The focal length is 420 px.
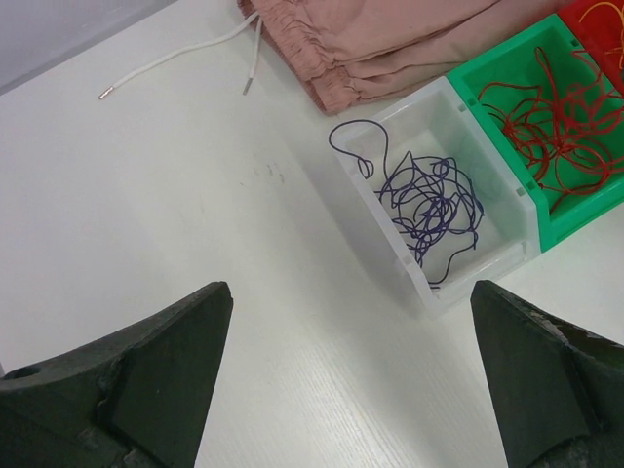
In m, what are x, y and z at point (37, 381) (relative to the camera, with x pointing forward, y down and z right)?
(0.072, 0.024, -0.044)

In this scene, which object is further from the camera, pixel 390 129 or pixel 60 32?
pixel 60 32

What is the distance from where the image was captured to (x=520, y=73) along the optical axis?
0.408m

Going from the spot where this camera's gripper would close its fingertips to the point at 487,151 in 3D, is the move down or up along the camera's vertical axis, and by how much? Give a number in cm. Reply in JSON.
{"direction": "up", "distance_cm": 9.0}

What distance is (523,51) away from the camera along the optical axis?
37.5 centimetres

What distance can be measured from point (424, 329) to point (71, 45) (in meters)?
0.506

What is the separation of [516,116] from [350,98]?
17.5cm

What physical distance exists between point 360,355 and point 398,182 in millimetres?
176

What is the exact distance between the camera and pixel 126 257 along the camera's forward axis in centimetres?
45.3

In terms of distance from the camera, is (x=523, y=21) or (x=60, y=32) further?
(x=60, y=32)

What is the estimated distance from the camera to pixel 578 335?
0.087 metres

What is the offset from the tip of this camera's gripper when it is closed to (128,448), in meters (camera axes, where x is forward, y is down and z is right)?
(-0.063, 0.023, -0.049)

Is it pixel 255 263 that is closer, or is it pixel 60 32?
pixel 255 263

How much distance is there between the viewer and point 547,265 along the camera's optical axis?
39.4 cm

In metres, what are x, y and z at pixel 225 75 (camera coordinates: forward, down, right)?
(0.480, -0.176, -0.094)

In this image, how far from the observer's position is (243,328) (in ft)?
1.388

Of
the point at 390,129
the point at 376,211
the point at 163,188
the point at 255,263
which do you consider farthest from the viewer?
the point at 163,188

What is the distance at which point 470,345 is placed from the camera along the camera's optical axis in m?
0.390

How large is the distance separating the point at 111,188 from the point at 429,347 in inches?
14.53

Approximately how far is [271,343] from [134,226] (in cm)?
19.0

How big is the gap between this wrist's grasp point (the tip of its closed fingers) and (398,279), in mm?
273

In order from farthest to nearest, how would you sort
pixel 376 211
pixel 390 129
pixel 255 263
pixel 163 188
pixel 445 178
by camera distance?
pixel 163 188 → pixel 255 263 → pixel 445 178 → pixel 390 129 → pixel 376 211

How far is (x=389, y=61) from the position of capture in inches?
16.78

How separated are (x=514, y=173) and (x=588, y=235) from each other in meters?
0.131

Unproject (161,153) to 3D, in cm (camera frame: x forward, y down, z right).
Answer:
(47.2, -8.7, -16.0)

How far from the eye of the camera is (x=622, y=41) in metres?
0.378

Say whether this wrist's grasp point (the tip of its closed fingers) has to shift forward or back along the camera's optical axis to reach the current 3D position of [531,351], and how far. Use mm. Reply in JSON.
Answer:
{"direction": "back", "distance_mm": 55}
